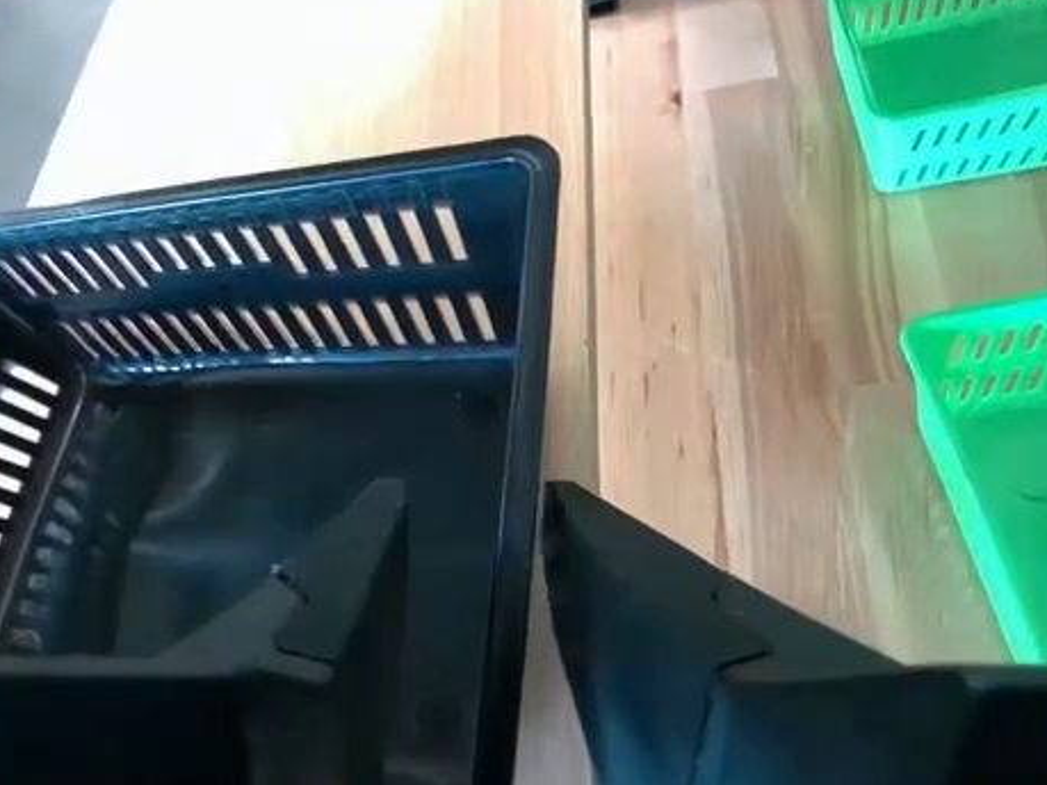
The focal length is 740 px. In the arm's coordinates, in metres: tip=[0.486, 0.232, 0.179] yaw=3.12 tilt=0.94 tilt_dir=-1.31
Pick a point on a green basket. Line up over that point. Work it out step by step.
Green basket: pixel (991, 58)
Where the gripper would land: (642, 693)
Error right in the picture ~ 0.191 m
Error up in the picture ~ 0.250 m
Picture right, in the arm's axes = (cos(yaw), sin(yaw)) = (cos(3.12), sin(3.12)) = (-1.000, 0.022)
Picture up, in the arm's axes = (-sin(yaw), cos(yaw)) = (-0.022, -1.000)
Move = error right * picture right + error up * picture up = 0.191 * (-1.000, 0.022) + 0.250 * (-0.022, -1.000) = (-0.197, -0.246) m
Goal = tip + move = (0.486, 0.232) + (-0.197, -0.246) = (0.289, -0.014) m
Distance to move = sqrt((-0.197)**2 + (-0.246)**2) = 0.315 m
Already lined up (within 0.02 m)? 0.315 >= 0.02, so no
